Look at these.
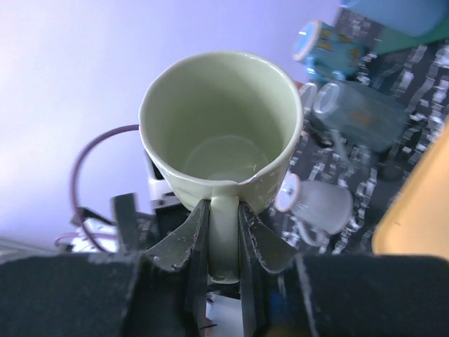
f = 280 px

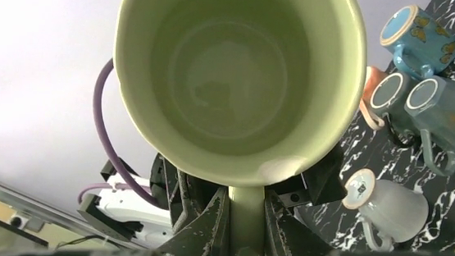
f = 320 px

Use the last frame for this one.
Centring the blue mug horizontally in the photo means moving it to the left.
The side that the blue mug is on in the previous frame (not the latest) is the right.
